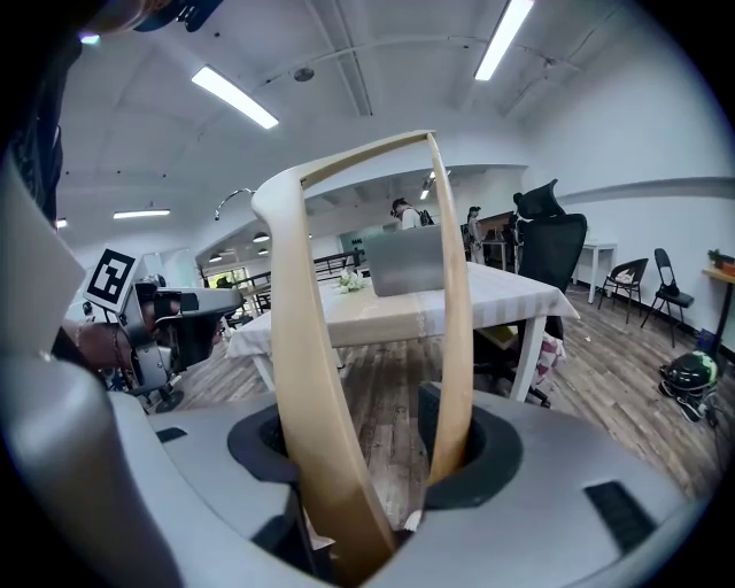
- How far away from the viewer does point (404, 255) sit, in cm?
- about 63.8 cm
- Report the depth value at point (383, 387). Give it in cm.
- about 130.2 cm
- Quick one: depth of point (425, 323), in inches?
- about 19.0 in
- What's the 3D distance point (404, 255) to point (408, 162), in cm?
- about 308.3 cm
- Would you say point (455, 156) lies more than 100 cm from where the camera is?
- yes
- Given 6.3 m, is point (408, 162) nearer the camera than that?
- yes
